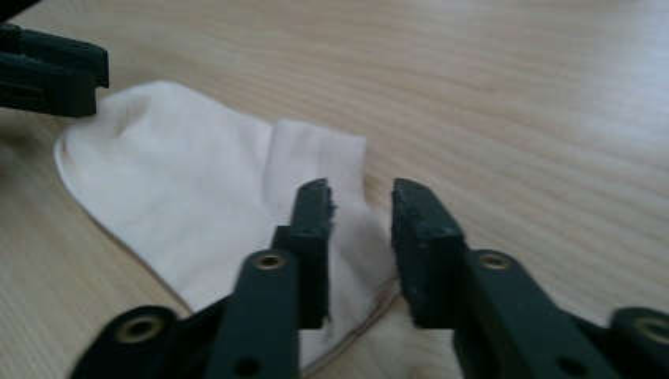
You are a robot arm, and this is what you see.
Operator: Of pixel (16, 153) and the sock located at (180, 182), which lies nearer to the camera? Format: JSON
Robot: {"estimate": "sock located at (180, 182)"}
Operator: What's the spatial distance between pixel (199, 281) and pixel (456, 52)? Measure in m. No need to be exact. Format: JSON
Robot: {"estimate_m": 0.17}
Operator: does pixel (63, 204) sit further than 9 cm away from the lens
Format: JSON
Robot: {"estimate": true}
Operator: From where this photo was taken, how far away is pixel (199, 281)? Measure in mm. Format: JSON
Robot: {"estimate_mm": 123}
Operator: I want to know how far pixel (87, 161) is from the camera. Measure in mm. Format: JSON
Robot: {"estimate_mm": 178}
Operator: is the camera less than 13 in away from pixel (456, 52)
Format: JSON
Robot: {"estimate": true}
